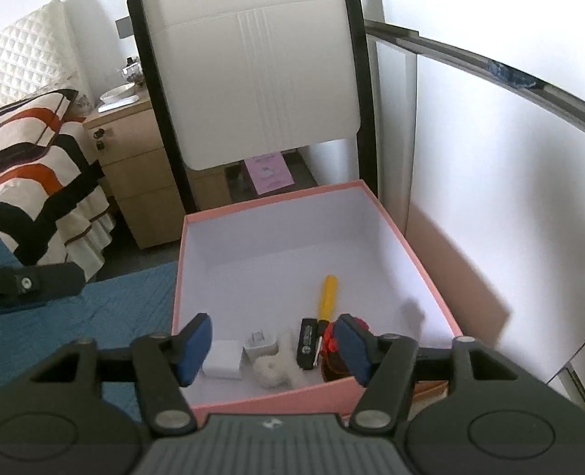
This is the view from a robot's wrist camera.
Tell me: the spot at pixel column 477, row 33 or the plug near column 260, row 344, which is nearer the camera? the spot at pixel column 477, row 33
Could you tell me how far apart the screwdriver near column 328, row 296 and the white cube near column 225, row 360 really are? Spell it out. eighteen centimetres
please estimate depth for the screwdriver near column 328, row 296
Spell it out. fifty centimetres
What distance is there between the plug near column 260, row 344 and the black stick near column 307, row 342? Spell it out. seven centimetres
